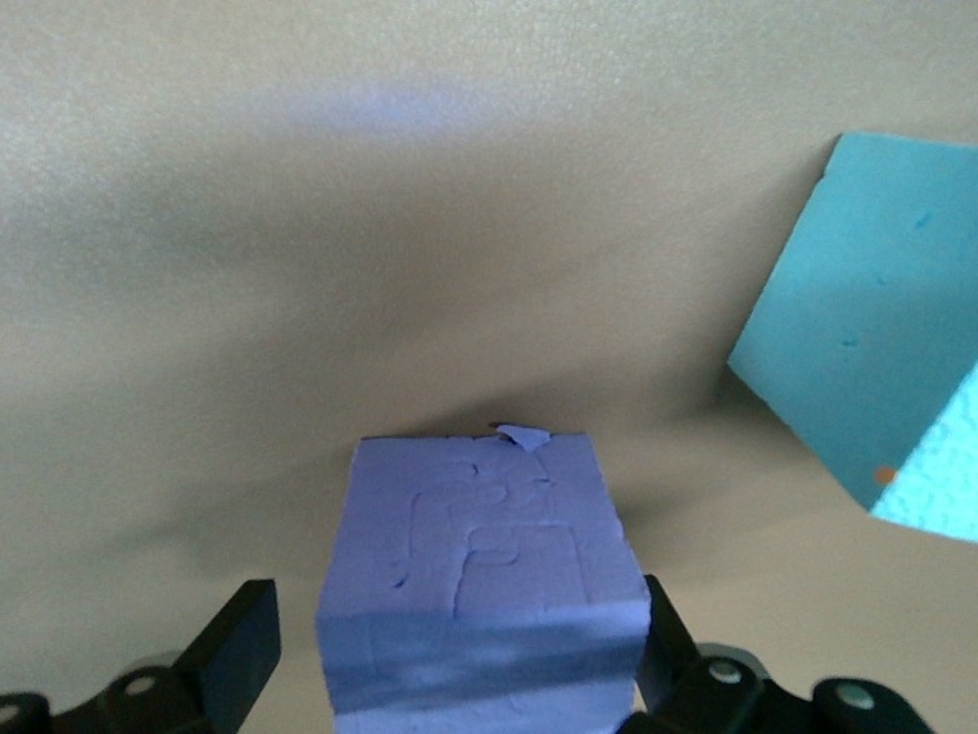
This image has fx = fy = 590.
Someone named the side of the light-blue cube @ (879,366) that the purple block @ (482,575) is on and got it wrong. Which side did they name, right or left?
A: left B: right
B
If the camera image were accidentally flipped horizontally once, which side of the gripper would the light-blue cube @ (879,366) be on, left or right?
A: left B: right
A
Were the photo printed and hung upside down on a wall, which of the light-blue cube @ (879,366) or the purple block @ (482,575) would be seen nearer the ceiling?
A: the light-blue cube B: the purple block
B
